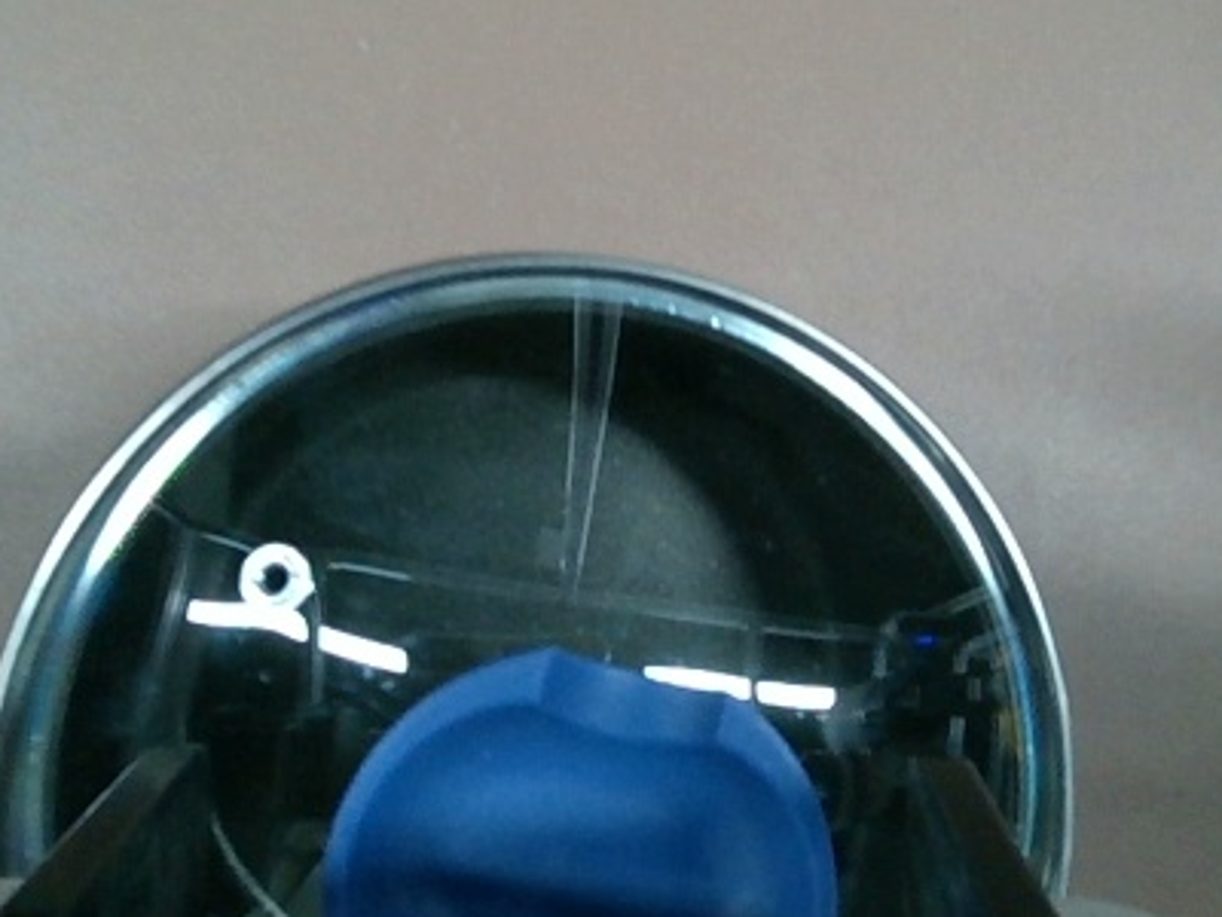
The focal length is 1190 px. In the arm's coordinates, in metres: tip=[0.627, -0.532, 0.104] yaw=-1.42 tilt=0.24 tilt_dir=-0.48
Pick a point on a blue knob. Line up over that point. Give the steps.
Blue knob: pixel (575, 884)
Where the gripper would land: (561, 824)
Offset right in the image ≈ -0.001 m
Offset up in the image ≈ 0.001 m
Image right, in the arm's axes = (cos(yaw), sin(yaw)) = (cos(-1.42), sin(-1.42)) = (0.150, -0.989)
Image up, in the arm's axes = (-sin(yaw), cos(yaw)) = (0.989, 0.150)
Move = offset right × image right + offset up × image up = -0.001 × (0.150, -0.989) + 0.001 × (0.989, 0.150) = (0.001, 0.001) m
Goal = tip + move = (0.627, -0.532) + (0.001, 0.001) = (0.628, -0.531) m
Length of the move = √(0.001² + 0.001²) = 0.001 m
Lined up to begin with (within 0.02 m)? 0.001 < 0.02, so yes
